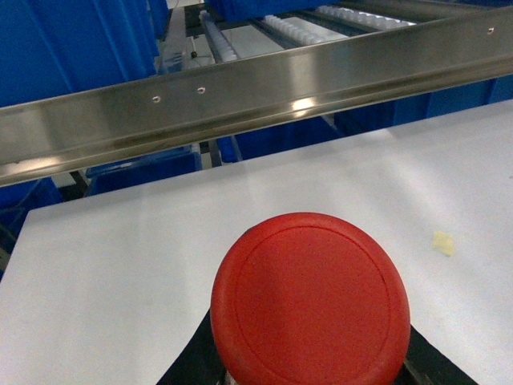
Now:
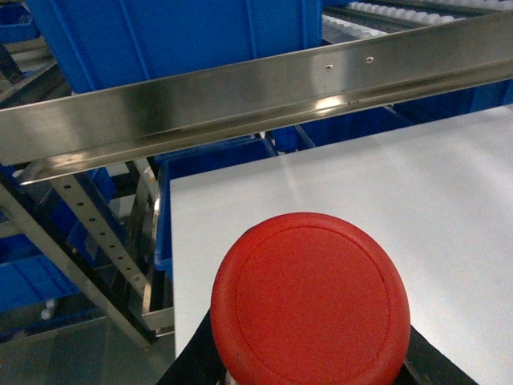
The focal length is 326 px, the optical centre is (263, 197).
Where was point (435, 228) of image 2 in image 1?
hidden
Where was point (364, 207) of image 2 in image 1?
[203, 242]
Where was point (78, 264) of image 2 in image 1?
out of view
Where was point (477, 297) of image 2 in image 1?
hidden
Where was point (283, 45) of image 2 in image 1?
[101, 79]
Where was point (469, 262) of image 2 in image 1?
hidden
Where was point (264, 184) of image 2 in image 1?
[116, 216]
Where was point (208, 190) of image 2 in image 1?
[60, 222]
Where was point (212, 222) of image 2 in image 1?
[50, 258]
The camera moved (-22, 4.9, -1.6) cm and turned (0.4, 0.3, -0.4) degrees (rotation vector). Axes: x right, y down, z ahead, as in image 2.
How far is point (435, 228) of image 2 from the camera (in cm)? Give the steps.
In image 1: hidden, so can't triangulate
Depth by eye ≈ 41.3 cm
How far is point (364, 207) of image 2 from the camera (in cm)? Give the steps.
In image 1: (203, 242)
Lens distortion: small
Without the rotation = (203, 242) rotated by (-0.4, -0.3, 0.4) degrees = (201, 244)
Parallax in x = 201 − 364 = -163 px
Pixels from centre = 201 − 263 = -62 px
Depth = (focal length × move right − pixels from centre × move ahead) ÷ parallax = (326 × (-22) − (-62) × (-1.6)) ÷ (-163) = (-7172 − 99.2) ÷ (-163) = -7271.2 ÷ (-163) = 44.6 cm
